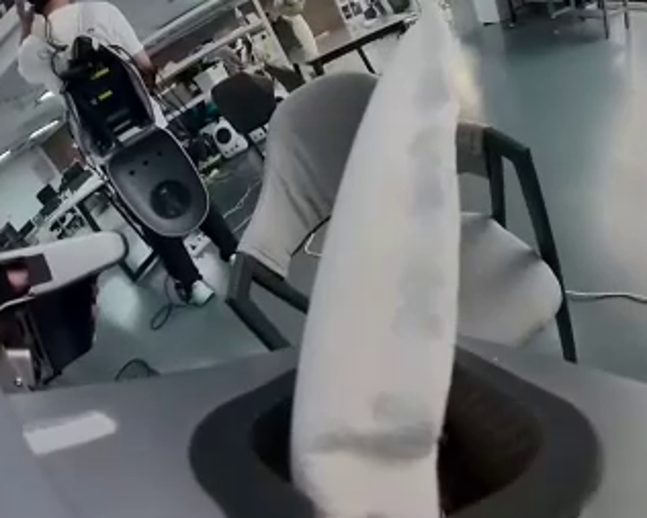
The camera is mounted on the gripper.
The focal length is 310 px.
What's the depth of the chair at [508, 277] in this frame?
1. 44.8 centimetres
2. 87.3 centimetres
1
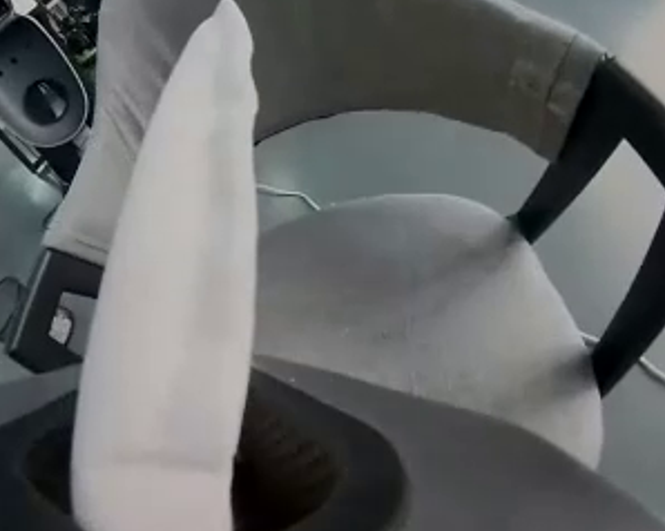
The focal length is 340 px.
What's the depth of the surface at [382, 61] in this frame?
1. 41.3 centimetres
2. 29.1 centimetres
2
